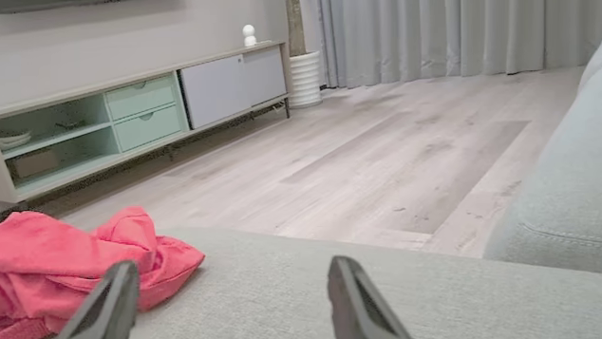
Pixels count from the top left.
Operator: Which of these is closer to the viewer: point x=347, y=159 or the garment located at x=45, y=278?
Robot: The garment located at x=45, y=278
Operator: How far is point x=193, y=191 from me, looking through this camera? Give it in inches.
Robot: 78.8 in
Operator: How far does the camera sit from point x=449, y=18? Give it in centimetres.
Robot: 363.5 cm
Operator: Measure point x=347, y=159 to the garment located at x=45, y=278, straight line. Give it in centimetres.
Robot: 180.0 cm
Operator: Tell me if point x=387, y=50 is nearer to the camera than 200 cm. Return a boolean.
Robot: False
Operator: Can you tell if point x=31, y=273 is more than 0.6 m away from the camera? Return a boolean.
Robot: False
